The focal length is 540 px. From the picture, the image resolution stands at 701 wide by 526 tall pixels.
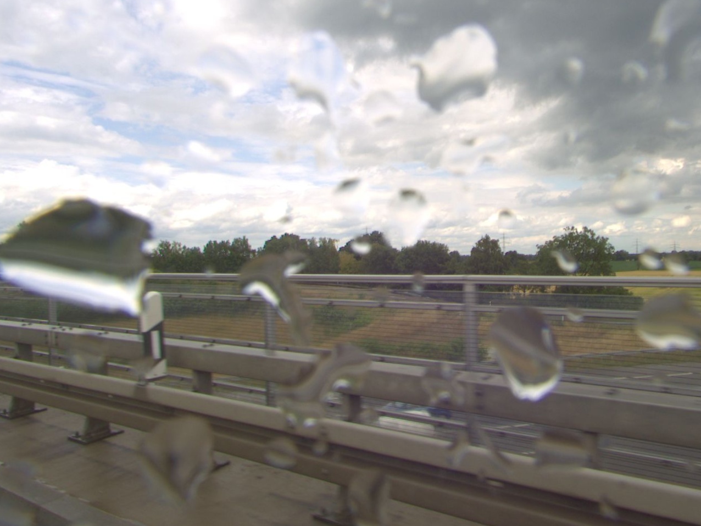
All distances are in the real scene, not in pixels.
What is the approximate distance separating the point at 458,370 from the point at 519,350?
1363 cm

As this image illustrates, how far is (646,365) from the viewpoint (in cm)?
4105

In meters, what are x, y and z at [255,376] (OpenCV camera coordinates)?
(-6.99, 8.16, 41.50)

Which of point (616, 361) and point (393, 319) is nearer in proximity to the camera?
point (616, 361)

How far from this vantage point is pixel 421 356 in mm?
45731

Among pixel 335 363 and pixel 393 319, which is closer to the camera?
pixel 335 363

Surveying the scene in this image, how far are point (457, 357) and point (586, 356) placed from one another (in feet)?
37.2

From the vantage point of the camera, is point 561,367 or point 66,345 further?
point 561,367

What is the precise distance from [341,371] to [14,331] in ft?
123

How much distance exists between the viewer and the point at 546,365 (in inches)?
1726

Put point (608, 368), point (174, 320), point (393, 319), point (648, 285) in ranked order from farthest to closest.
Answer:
1. point (393, 319)
2. point (608, 368)
3. point (174, 320)
4. point (648, 285)

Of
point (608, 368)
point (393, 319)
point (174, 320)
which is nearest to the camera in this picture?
point (174, 320)

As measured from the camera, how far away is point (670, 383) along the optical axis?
3487 cm

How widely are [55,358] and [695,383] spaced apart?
3902 cm

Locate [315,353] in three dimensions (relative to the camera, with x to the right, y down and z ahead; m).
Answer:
(-3.03, 7.74, 48.67)

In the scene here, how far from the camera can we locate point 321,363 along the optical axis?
46991 millimetres

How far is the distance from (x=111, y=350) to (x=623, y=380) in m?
39.1

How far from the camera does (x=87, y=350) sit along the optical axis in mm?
4599

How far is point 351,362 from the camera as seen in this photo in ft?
145

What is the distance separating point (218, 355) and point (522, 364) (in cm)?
2838

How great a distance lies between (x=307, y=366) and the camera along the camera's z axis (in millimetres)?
47005

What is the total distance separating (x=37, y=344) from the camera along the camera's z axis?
5.17 m

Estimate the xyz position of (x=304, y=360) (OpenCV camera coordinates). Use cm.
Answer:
(-389, 826, 4822)
